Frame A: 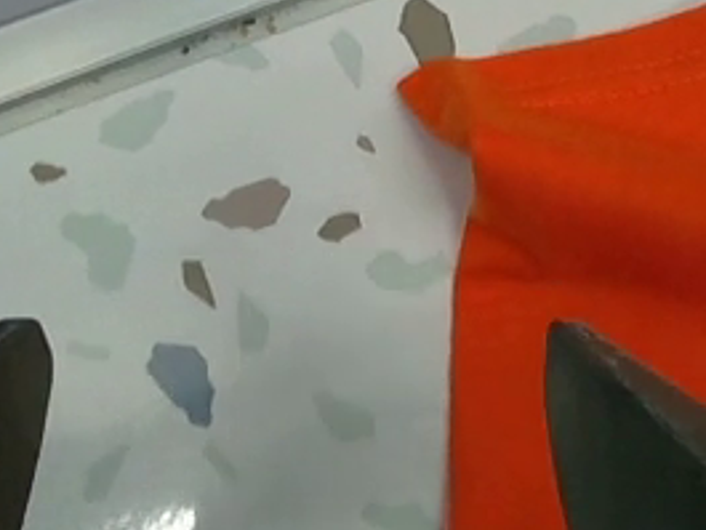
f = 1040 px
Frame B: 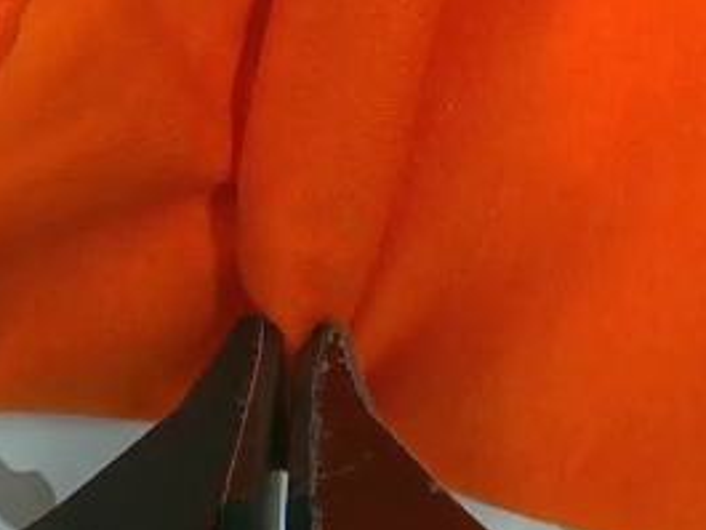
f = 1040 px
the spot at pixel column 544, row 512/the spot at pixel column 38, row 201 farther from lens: The spot at pixel column 544, row 512.
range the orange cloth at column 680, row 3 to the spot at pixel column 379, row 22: 49 mm.
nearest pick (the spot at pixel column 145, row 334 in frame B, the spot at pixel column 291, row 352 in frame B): The spot at pixel column 291, row 352 in frame B.
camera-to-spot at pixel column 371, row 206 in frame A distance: 250 mm.
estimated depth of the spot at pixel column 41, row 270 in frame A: 250 mm.
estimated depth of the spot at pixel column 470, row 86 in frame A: 241 mm.
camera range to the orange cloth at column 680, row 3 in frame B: 160 mm.
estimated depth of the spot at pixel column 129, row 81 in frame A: 259 mm.
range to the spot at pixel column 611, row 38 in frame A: 249 mm.
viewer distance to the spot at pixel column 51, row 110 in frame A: 259 mm.
